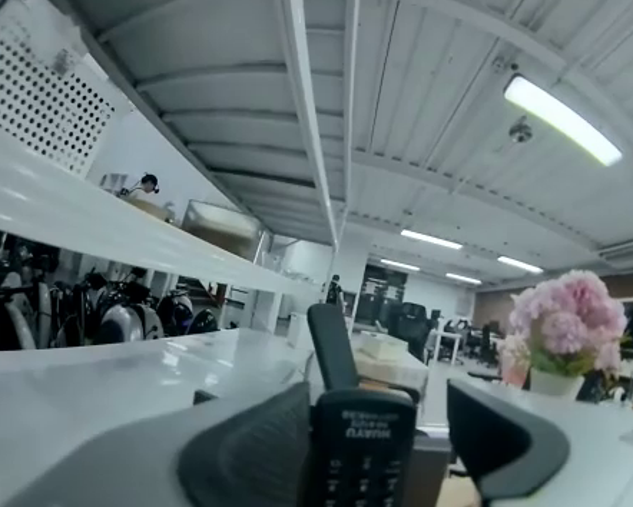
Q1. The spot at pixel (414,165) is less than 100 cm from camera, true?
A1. nope

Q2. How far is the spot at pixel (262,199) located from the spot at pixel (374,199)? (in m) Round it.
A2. around 2.90 m

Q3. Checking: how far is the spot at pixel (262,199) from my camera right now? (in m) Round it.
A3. around 1.22 m

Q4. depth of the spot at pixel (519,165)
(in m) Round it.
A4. around 1.69 m

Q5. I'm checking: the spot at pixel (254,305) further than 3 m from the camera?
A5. nope

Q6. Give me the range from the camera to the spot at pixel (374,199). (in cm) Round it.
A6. around 372 cm

